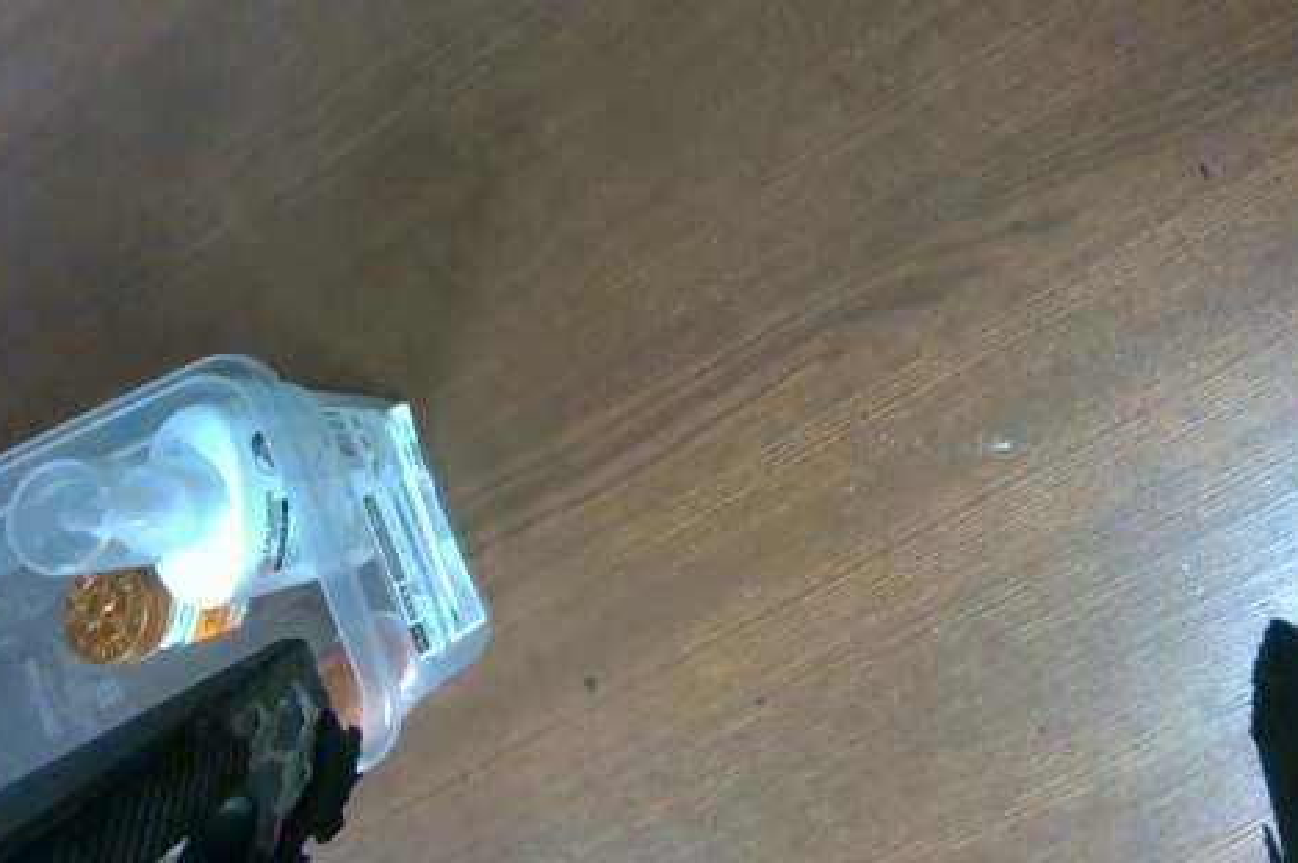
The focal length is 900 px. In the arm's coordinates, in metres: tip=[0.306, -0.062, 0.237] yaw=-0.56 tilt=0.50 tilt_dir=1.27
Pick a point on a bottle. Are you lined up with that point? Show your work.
Bottle: at (125, 618)
Spot straight below the gripper: (845, 492)
Error right in the image ~ -0.251 m
Error up in the image ~ -0.045 m
Image right, in the arm's axes = (cos(yaw), sin(yaw)) = (cos(-0.56), sin(-0.56)) = (0.847, -0.531)
Image up, in the arm's axes = (-sin(yaw), cos(yaw)) = (0.531, 0.847)
Move = error right * image right + error up * image up = -0.251 * (0.847, -0.531) + (-0.045) * (0.531, 0.847) = (-0.236, 0.095) m
Goal = tip + move = (0.306, -0.062) + (-0.236, 0.095) = (0.070, 0.033) m
Distance to move = sqrt((-0.236)**2 + 0.095**2) = 0.254 m
Lined up (within 0.02 m)? 0.254 >= 0.02, so no
